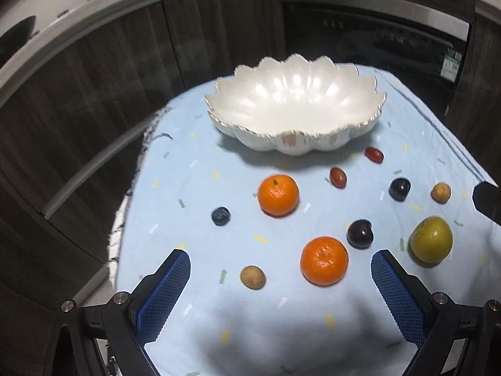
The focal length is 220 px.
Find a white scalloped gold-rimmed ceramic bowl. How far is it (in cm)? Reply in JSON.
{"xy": [296, 106], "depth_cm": 39.3}
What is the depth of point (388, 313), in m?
0.168
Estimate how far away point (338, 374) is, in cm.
14.0
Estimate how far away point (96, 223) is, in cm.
52.0
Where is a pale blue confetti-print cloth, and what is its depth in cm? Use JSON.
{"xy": [288, 346], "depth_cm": 16.1}
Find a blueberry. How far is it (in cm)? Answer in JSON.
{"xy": [360, 236], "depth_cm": 20.7}
